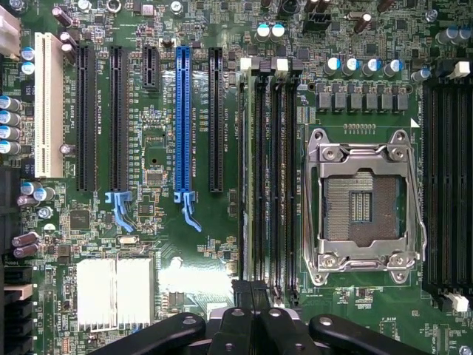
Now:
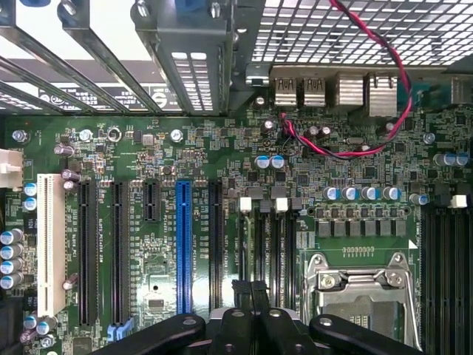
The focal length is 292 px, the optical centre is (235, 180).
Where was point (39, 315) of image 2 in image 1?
[36, 176]
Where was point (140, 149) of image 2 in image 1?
[139, 21]
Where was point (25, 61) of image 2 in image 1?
out of view
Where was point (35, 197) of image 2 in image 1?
[32, 61]
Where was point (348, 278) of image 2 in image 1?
[349, 151]
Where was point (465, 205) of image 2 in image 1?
[468, 71]
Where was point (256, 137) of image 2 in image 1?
[256, 11]
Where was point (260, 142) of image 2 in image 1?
[260, 16]
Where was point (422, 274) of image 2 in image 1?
[424, 153]
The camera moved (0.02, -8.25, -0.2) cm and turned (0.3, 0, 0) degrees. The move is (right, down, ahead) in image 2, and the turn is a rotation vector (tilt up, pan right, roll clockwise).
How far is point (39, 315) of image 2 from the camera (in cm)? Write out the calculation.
Same point in image 1: (36, 176)
Lens distortion: small
With the camera's turn undone = (36, 176) rotated by (-0.3, 0, 0) degrees = (36, 178)
Shift in y = 178 − 315 = -137 px
Pixels from centre = 178 − 180 = -2 px
Depth = (focal length × move down − pixels from centre × move ahead) ÷ shift = (292 × (-8.25) − (-2) × (-0.2)) ÷ (-137) = (-2409 − 0.4) ÷ (-137) = -2409.4 ÷ (-137) = 17.6 cm
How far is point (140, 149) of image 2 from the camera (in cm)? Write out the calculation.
Same point in image 1: (139, 21)
Lens distortion: small
With the camera's turn undone = (139, 21) rotated by (-0.3, 0, 0) degrees = (139, 23)
Shift in y = 23 − 149 = -126 px
Pixels from centre = 23 − 180 = -157 px
Depth = (focal length × move down − pixels from centre × move ahead) ÷ shift = (292 × (-8.25) − (-157) × (-0.2)) ÷ (-126) = (-2409 − 31.4) ÷ (-126) = -2440.4 ÷ (-126) = 19.4 cm
